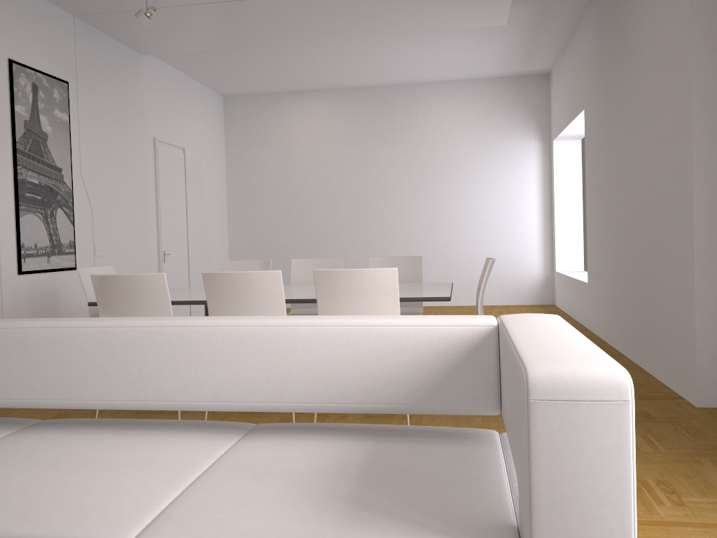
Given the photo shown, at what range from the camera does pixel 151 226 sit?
773 cm

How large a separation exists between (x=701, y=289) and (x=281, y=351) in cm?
303

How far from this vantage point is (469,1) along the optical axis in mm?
5918

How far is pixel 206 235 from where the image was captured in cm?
940

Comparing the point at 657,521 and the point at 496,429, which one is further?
the point at 496,429

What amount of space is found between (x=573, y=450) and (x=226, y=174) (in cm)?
969

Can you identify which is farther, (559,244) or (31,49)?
(559,244)

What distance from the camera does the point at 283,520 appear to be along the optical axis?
1257 mm

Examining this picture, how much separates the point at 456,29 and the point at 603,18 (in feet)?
4.97

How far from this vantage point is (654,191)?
4.50 m

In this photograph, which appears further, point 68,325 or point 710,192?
point 710,192

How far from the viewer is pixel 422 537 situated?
3.86ft

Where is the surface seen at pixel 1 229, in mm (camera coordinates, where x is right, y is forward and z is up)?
(-2859, 4966, 212)

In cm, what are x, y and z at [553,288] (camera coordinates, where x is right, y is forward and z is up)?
(298, 948, -50)

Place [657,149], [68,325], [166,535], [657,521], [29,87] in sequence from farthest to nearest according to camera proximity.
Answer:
[29,87] > [657,149] > [657,521] > [68,325] > [166,535]

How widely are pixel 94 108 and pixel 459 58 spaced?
4733 mm

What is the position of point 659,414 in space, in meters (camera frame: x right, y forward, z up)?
(1.78, 3.67, -0.94)

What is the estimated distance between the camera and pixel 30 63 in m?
5.36

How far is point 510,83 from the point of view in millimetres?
9482

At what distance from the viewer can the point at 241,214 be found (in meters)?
10.2

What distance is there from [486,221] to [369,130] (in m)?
2.33

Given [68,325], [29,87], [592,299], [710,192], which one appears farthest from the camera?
[592,299]

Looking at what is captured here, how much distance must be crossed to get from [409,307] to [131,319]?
3.64 m
